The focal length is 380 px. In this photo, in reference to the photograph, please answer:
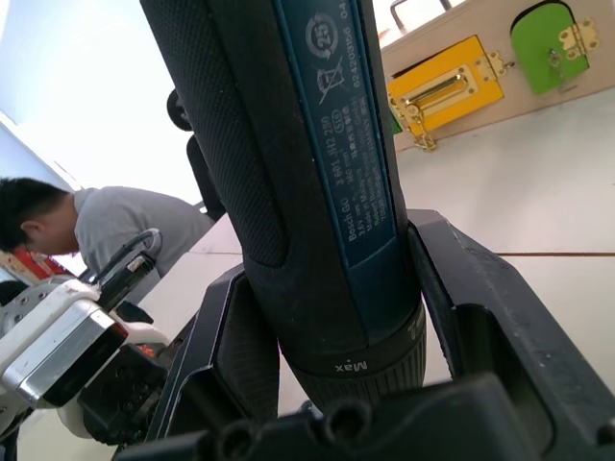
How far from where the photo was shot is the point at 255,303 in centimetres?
8.0

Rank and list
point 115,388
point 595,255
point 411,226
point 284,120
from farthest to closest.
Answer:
1. point 595,255
2. point 115,388
3. point 411,226
4. point 284,120

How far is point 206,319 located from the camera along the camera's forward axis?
2.77 inches

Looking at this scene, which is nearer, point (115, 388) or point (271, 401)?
point (271, 401)

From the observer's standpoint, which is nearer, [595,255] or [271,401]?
[271,401]

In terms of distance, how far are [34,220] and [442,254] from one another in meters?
1.122

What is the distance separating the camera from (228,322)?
0.068 meters

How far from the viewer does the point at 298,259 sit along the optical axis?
0.209ft

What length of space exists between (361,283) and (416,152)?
1.397ft

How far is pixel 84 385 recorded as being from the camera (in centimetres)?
16.8

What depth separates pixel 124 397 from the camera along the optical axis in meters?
0.162

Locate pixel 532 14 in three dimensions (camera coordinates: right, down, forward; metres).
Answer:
(0.193, -0.184, 0.323)

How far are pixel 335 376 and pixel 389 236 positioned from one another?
3.2cm

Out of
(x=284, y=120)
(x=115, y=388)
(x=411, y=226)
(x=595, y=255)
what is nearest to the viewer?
(x=284, y=120)

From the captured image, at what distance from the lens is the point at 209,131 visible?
0.189 ft

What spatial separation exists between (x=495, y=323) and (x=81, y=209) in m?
1.070

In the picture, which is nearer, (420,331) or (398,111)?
(420,331)

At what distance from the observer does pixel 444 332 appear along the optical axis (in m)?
0.063

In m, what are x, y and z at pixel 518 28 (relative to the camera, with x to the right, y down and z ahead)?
(0.186, -0.177, 0.333)

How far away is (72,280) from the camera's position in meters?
0.172

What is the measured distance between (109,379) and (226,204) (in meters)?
0.141

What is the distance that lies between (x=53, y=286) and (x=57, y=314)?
1.5 centimetres

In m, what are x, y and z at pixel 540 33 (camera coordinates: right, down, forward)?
(0.202, -0.170, 0.327)
